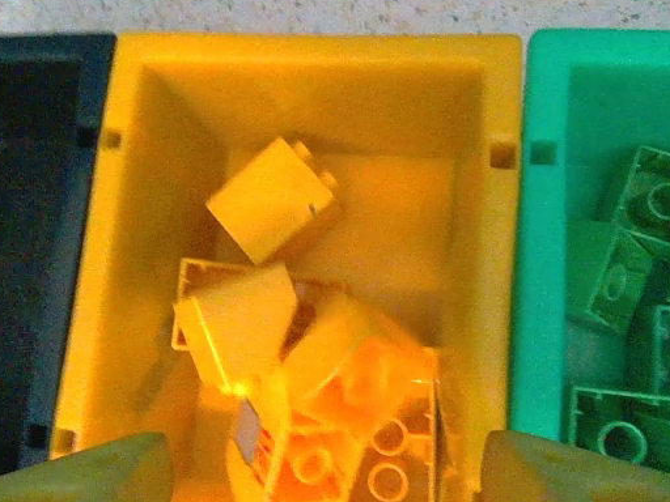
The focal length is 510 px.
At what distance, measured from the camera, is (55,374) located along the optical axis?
0.143 m

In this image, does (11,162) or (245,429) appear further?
(11,162)

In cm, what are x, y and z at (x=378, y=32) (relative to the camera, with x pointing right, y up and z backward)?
(1.9, 9.7, -23.0)

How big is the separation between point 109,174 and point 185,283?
0.047 metres

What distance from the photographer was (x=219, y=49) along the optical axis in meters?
0.151

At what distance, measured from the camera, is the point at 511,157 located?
0.137 meters

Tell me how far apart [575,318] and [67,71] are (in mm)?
191

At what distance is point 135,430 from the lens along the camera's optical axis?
0.535 ft

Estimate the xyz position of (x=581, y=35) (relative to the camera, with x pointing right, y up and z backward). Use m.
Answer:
(0.064, 0.056, -0.136)

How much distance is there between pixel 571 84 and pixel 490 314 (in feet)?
0.224

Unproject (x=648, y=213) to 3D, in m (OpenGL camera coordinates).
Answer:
(0.108, 0.013, -0.179)

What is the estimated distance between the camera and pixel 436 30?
8.91 inches

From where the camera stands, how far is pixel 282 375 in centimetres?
15.8

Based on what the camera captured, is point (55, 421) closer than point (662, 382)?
Yes

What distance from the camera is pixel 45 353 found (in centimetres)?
14.5

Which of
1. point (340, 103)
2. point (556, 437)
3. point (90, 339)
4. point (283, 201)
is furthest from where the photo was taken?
point (283, 201)

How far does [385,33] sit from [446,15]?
1.08 inches

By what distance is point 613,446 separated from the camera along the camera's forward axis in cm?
15.9

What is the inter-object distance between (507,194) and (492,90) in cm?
2.8

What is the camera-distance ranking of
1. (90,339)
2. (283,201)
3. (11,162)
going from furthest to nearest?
(11,162)
(283,201)
(90,339)

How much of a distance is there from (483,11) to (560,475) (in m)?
0.207

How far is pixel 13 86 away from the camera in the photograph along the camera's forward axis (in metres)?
0.182
